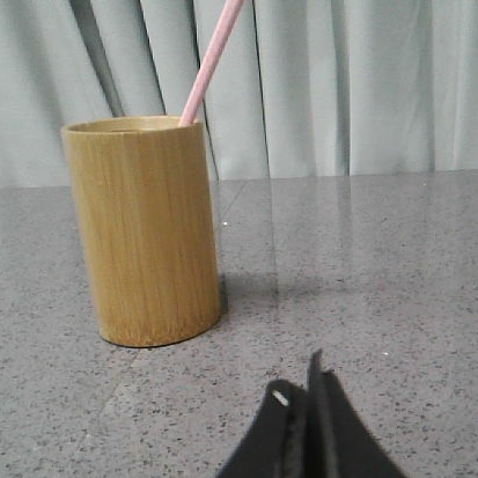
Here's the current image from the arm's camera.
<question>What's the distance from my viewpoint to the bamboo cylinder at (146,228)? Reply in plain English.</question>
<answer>By my estimate, the bamboo cylinder at (146,228) is 12.8 in from the camera.</answer>
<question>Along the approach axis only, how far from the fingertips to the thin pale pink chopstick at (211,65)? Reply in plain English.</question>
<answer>Moving straight along its axis, the tool tip reaches the level of the thin pale pink chopstick at (211,65) after 9.5 in.</answer>
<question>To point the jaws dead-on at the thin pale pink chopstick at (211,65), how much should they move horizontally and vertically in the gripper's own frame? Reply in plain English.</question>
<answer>Lining up the fingers on the thin pale pink chopstick at (211,65) means moving them 2.0 in left and 2.5 in up.</answer>
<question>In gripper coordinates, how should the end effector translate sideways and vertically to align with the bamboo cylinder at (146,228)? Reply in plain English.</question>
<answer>The sideways and vertical offset from the gripper's axis to the bamboo cylinder at (146,228) is 3.5 in left and 1.0 in down.</answer>
